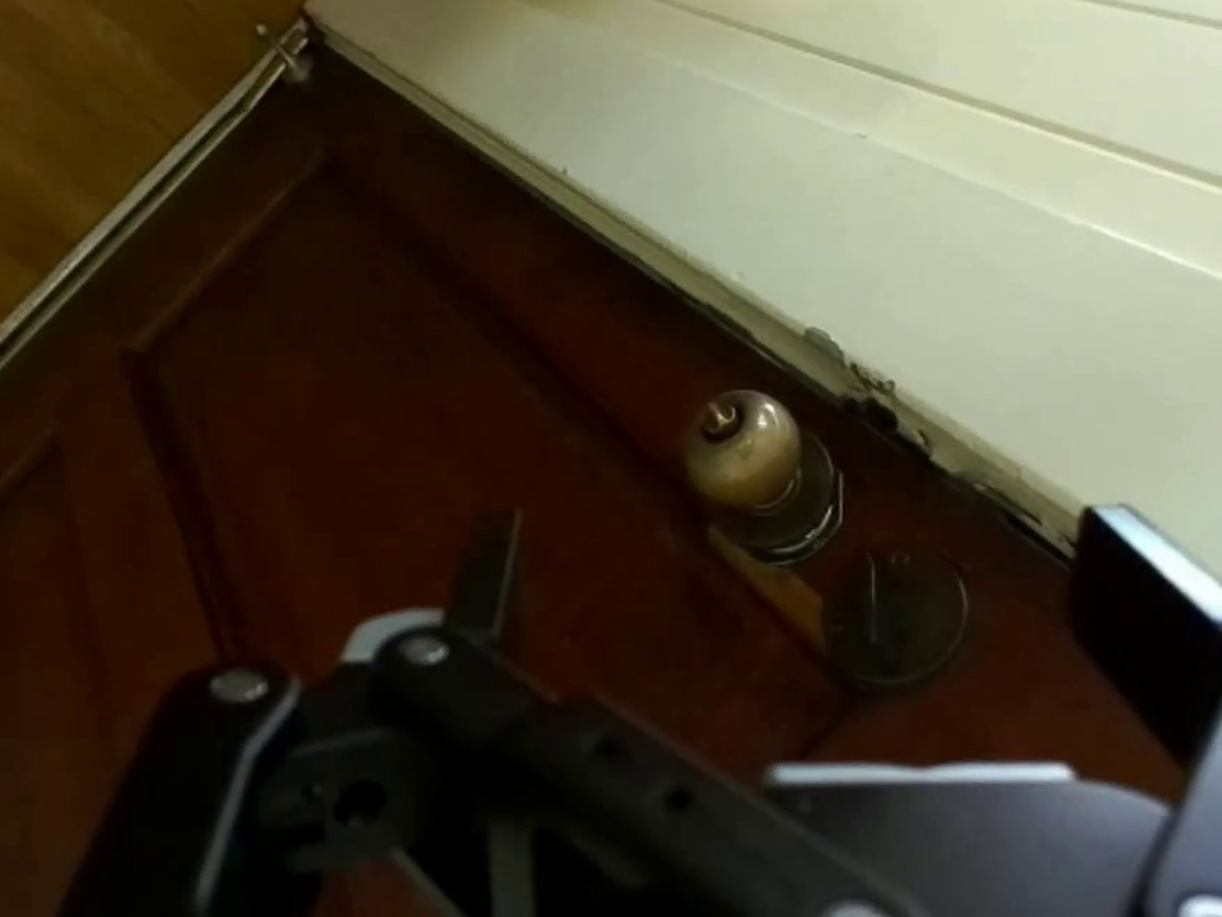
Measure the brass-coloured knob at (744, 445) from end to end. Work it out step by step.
Physical size ≈ 5.2 cm
Edge pixels: (729, 507), (758, 392)
Size in the image = √((758 - 729)² + (507 - 392)²) = 119 px
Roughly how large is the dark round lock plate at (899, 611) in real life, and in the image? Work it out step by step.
Physical size ≈ 6.0 cm
Edge pixels: (823, 621), (966, 621)
Size in the image = 966 - 823 = 143 px
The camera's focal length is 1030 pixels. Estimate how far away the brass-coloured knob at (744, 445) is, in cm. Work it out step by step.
Depth = focal length · physical size / size in the image = 1030 · 5.2 / 119 = 45.0 cm
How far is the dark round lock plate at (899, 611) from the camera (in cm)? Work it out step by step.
Depth = focal length · physical size / size in the image = 1030 · 6.0 / 143 = 43.2 cm
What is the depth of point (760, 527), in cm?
47.8
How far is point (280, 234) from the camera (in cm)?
99.8
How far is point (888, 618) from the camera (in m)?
0.434
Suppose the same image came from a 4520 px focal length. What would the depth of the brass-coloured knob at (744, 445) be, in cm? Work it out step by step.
Depth = focal length · physical size / size in the image = 4520 · 5.2 / 119 = 197.5 cm
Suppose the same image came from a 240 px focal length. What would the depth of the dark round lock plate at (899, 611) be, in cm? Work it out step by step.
Depth = focal length · physical size / size in the image = 240 · 6.0 / 143 = 10.1 cm
